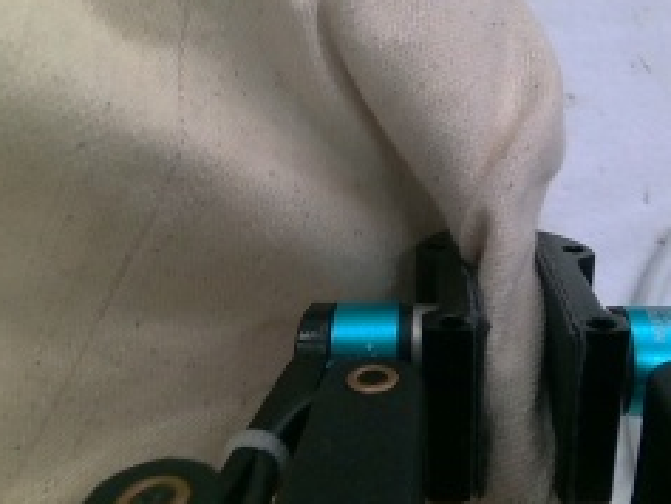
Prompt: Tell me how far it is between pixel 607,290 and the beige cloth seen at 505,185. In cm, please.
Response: They're about 5.3 cm apart.

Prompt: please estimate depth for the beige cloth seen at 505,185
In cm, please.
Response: Around 10.0 cm.

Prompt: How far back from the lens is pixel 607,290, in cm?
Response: It's about 13.5 cm away.

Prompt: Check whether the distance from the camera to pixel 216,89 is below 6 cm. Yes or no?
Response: No.

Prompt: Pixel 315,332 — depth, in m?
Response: Its depth is about 0.087 m.

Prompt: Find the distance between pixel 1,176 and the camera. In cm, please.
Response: I'd estimate 11.3 cm.

